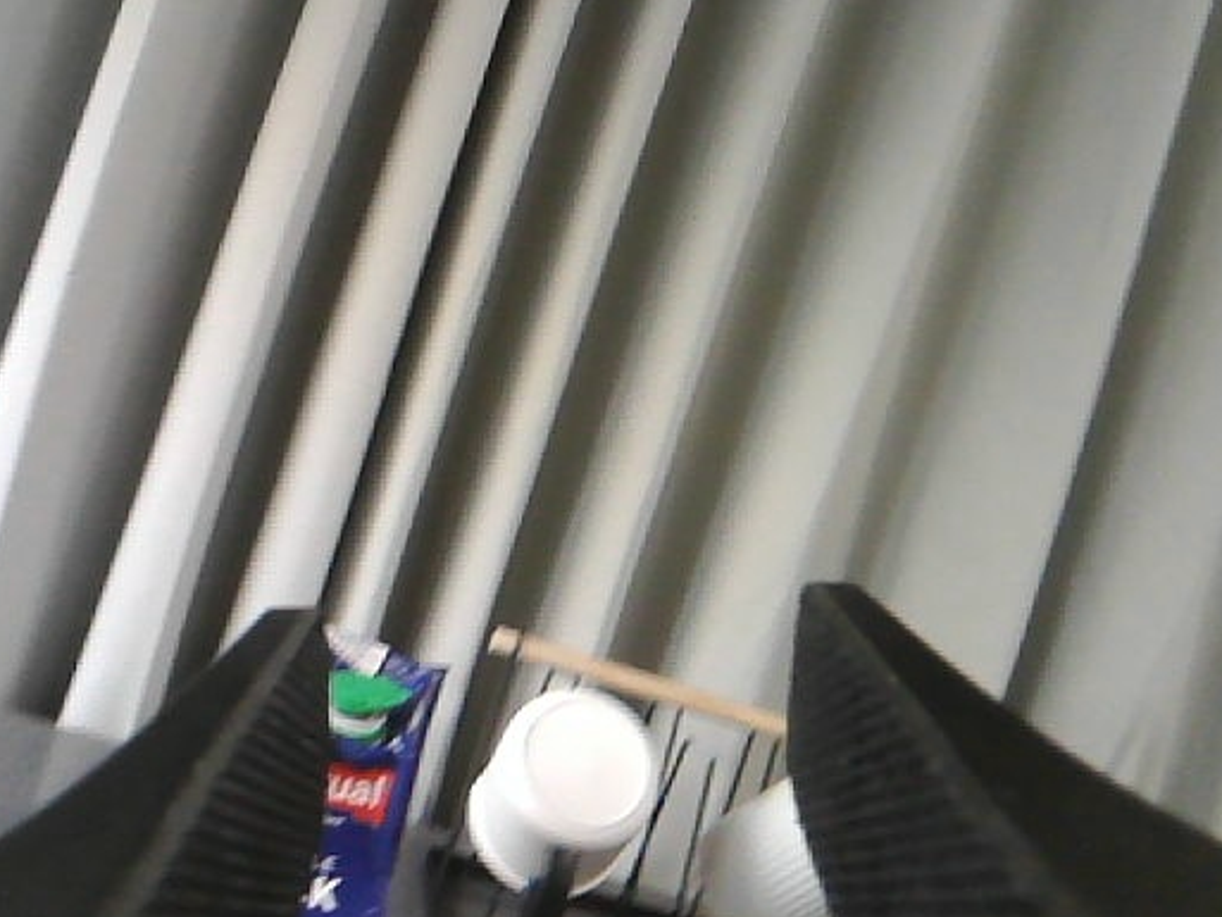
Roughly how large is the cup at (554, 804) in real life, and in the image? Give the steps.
Actual size ≈ 12.3 cm
Edge pixels: (501, 882), (623, 706)
Size in pixels = √((623 − 501)² + (882 − 706)²) = 214 px
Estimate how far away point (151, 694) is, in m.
0.797
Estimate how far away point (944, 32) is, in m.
0.827
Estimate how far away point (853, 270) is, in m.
0.839
